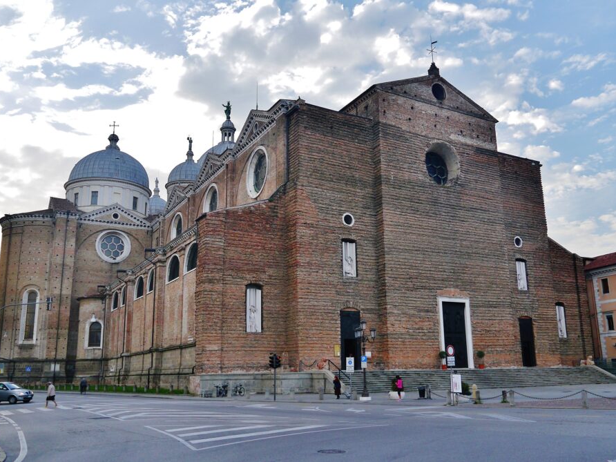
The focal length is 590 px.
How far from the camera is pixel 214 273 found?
28907 millimetres

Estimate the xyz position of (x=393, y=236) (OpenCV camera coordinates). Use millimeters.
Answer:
(4609, 296, 32109)

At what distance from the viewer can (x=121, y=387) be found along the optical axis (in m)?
40.2

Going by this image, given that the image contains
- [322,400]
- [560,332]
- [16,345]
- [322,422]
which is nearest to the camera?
[322,422]

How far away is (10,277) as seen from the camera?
5018 cm

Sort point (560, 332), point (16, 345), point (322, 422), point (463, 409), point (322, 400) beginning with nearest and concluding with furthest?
point (322, 422)
point (463, 409)
point (322, 400)
point (560, 332)
point (16, 345)

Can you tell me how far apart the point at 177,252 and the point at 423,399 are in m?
17.9

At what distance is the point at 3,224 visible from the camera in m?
52.1

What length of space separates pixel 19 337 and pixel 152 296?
17.9m

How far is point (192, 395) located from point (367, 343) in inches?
360

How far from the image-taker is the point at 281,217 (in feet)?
104

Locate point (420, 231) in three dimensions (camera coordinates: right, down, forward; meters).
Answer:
(6.29, 0.04, 33.10)

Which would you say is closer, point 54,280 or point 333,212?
point 333,212

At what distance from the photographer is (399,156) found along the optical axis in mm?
33669

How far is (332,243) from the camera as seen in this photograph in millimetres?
31183

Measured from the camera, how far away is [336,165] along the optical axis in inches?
1267

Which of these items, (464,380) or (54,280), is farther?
(54,280)

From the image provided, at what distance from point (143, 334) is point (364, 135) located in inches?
768

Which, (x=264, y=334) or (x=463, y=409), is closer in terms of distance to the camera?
(x=463, y=409)

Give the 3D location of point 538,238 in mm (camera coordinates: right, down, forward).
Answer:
(14853, 487, 38292)

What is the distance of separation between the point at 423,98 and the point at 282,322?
52.2ft

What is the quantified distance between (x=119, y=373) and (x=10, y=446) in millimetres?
32631

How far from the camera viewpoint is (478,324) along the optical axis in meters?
33.4
